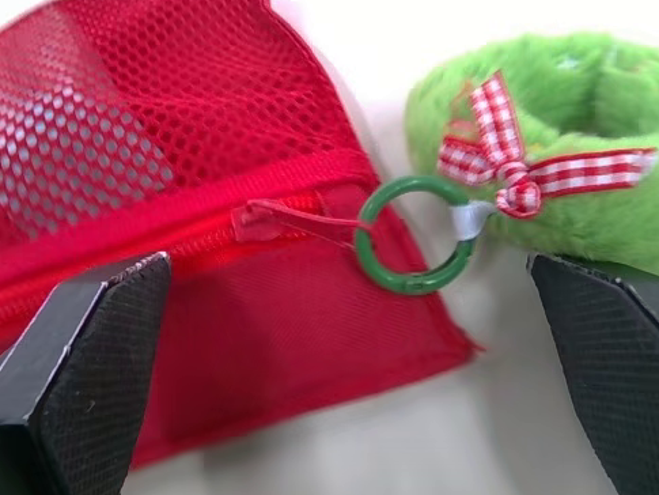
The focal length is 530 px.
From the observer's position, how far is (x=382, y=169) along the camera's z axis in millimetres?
122

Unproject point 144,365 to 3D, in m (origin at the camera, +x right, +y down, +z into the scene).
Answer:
(-0.030, 0.019, 0.084)

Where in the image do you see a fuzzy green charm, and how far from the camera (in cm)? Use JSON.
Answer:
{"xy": [590, 159], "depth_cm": 8.9}

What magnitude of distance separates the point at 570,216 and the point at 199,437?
7.6 centimetres

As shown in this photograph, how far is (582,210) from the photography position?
8.9cm

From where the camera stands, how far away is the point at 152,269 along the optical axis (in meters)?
0.09

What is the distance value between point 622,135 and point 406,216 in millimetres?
44

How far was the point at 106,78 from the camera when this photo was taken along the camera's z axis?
0.418 feet

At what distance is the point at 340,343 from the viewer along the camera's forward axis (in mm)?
101

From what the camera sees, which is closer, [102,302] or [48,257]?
[102,302]

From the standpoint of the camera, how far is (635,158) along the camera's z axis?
87 mm

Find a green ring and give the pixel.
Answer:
(413, 234)

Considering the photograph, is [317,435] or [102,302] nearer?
[102,302]

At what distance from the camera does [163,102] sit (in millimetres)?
121

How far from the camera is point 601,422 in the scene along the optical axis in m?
0.08

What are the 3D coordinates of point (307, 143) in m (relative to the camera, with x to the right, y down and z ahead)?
(-0.005, -0.023, 0.117)

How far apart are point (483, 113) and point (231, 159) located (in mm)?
52

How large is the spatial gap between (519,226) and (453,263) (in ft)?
0.04
